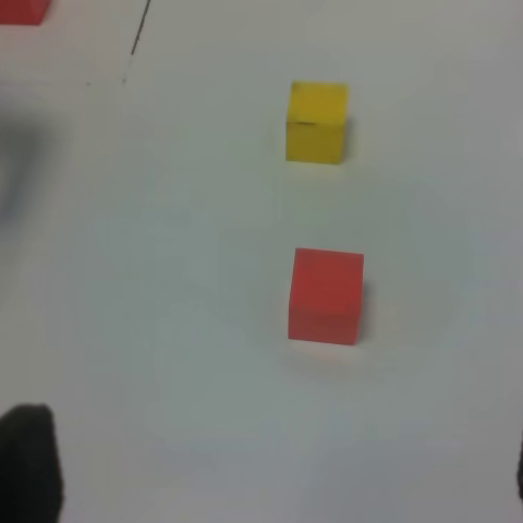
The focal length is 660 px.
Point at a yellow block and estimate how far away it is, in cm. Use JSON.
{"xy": [316, 122], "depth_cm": 45.1}
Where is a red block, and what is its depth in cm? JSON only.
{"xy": [325, 295], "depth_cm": 37.1}
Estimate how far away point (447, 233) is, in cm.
44.3
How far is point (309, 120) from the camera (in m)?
0.451
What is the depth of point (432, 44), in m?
0.562
